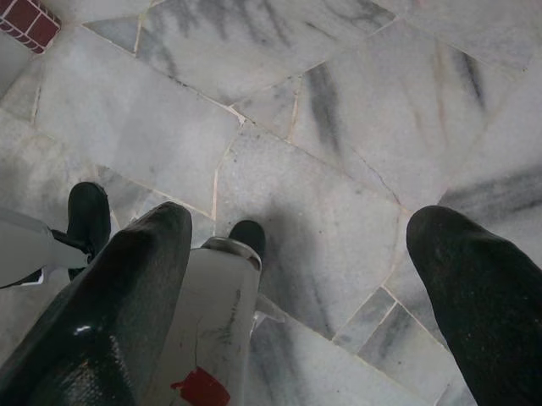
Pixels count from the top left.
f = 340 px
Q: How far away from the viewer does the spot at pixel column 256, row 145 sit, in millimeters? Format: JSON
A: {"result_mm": 635}
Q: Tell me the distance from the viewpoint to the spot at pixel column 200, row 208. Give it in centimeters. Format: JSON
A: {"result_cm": 63.2}
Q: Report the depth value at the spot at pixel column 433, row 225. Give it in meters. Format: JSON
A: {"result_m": 0.087}
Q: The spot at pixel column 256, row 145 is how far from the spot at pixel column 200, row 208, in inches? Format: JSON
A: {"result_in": 6.1}
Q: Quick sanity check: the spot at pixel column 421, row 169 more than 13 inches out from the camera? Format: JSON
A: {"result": true}
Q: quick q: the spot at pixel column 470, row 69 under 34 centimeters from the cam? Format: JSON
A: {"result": false}
